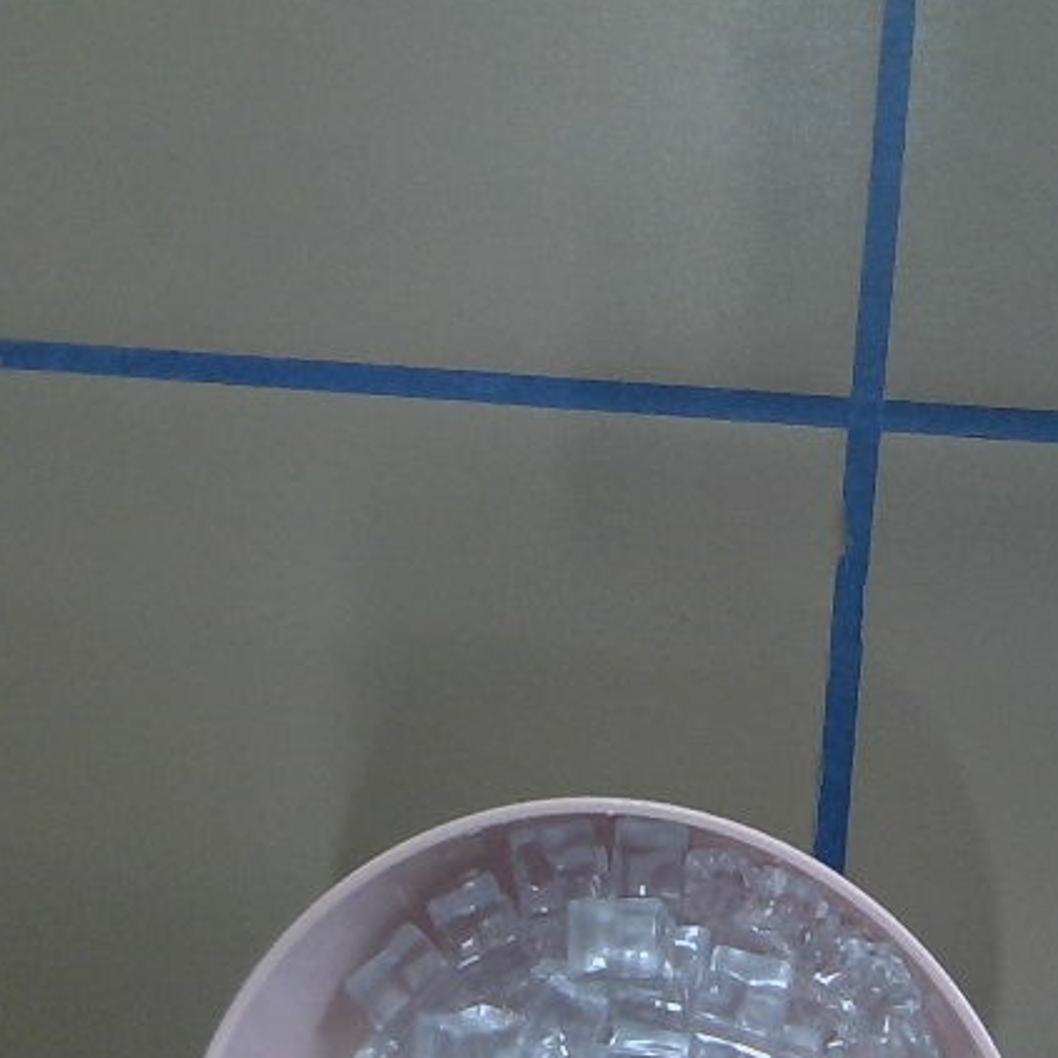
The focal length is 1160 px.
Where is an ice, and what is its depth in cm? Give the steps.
Position in the image: (616, 934)
Edges: (569, 937), (666, 937)
Size in the image = 666 - 569 = 97 px
Actual size: about 2.5 cm
Distance = focal length * actual size / size in the image = 1160 * 2.5 / 97 = 29.9 cm
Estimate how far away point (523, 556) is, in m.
0.371
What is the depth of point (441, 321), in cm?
37.8
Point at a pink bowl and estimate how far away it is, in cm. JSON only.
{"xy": [281, 1044], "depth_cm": 29.4}
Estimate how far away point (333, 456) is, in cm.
37.8
